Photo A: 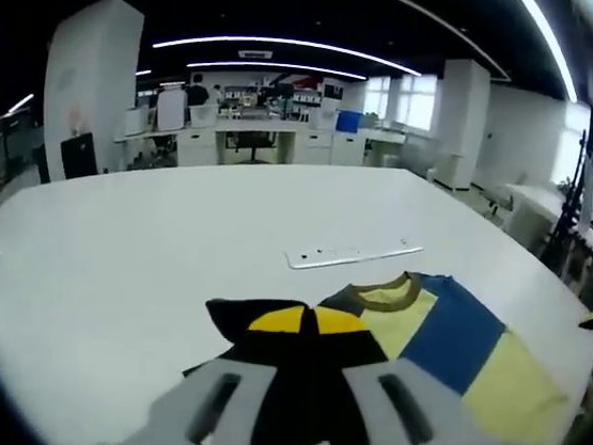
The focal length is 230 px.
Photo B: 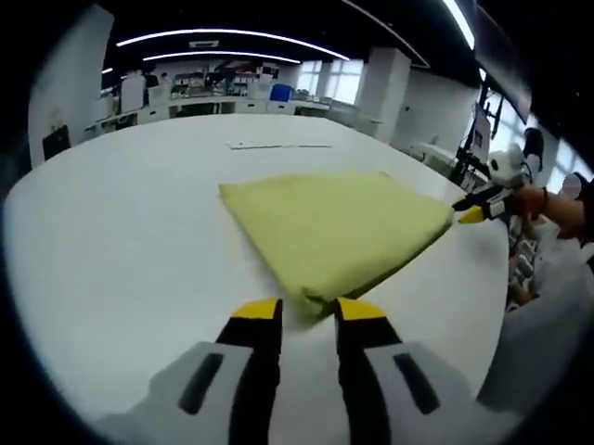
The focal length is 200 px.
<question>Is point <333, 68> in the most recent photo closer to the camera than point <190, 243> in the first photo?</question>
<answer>No</answer>
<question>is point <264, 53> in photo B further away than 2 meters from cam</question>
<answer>Yes</answer>
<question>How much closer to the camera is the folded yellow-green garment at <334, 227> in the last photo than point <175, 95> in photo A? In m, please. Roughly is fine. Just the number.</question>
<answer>1.45</answer>
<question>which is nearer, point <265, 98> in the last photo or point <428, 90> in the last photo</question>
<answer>point <265, 98> in the last photo</answer>
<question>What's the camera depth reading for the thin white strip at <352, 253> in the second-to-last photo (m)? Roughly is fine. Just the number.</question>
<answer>0.42</answer>
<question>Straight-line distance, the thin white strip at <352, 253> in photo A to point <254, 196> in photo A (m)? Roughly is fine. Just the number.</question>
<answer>0.32</answer>
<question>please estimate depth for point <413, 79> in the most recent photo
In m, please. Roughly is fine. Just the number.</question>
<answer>3.69</answer>
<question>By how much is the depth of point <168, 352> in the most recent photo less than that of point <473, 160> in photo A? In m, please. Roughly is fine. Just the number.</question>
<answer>3.30</answer>
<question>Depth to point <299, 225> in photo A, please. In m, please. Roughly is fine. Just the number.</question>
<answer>0.50</answer>
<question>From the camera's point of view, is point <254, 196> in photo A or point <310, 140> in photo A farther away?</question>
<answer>point <310, 140> in photo A</answer>
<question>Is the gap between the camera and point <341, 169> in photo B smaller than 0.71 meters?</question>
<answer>Yes</answer>
